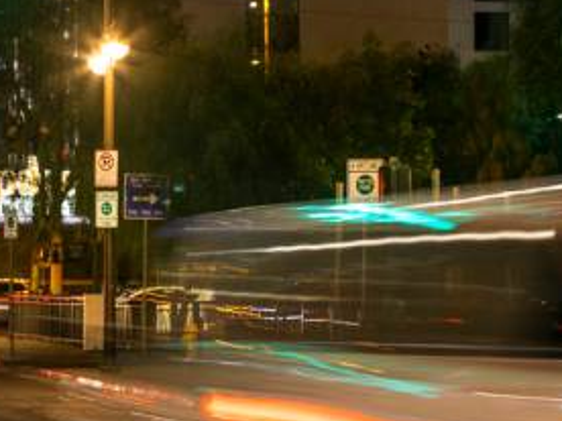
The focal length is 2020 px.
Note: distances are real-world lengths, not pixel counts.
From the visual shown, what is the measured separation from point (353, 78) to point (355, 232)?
41037 mm

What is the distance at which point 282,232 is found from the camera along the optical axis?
3493cm

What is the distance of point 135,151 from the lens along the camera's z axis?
64.3 metres

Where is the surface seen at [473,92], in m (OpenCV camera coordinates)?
(7.30, -4.50, 77.46)

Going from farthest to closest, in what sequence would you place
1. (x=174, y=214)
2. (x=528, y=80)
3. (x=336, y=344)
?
(x=528, y=80)
(x=174, y=214)
(x=336, y=344)

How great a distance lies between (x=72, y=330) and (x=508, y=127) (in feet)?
101

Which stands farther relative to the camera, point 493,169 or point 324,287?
point 493,169

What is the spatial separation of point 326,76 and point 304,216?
3804 centimetres

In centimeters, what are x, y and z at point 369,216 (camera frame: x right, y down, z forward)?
(137, 9, 3157)

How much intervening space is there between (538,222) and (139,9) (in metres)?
43.7

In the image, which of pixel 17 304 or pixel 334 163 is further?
pixel 334 163

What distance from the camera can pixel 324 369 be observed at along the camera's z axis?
25.6m

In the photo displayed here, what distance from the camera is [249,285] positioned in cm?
3663

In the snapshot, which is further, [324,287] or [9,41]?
[9,41]

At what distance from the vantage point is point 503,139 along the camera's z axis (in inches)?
2825

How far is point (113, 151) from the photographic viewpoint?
39949 mm

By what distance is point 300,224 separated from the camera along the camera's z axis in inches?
1351

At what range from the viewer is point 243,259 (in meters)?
36.6

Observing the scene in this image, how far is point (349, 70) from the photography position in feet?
240

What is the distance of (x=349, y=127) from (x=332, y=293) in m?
39.6

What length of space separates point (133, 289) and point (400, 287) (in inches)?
1184

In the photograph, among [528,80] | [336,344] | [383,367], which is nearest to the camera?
[383,367]

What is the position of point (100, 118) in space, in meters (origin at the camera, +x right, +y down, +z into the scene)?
(-5.70, -2.89, 63.75)
